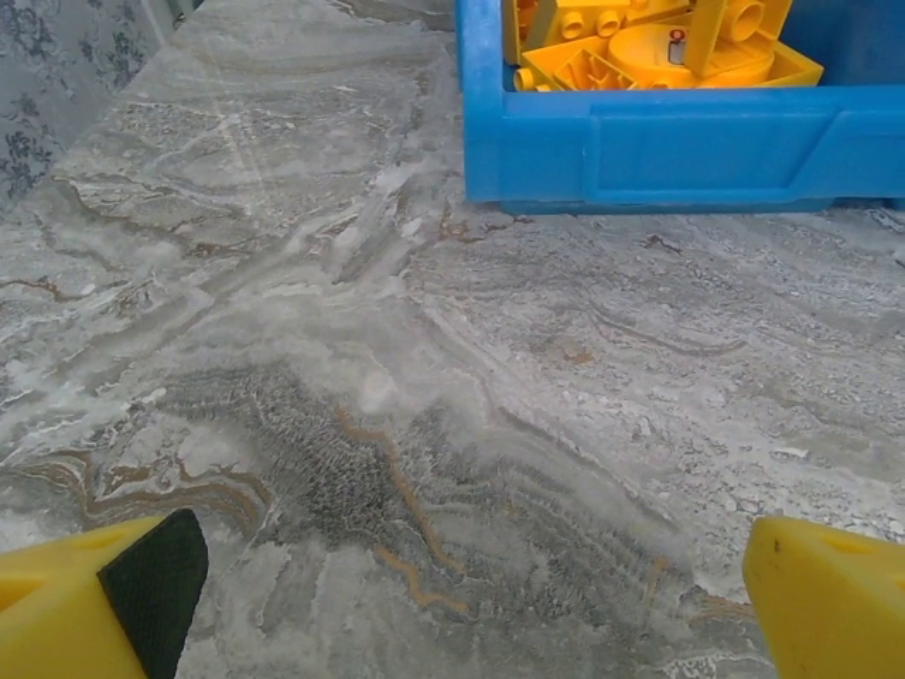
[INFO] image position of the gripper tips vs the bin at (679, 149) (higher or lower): lower
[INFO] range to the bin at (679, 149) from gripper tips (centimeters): 14.4
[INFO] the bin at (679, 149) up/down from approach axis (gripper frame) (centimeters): 5.1 up
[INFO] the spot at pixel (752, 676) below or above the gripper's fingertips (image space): below
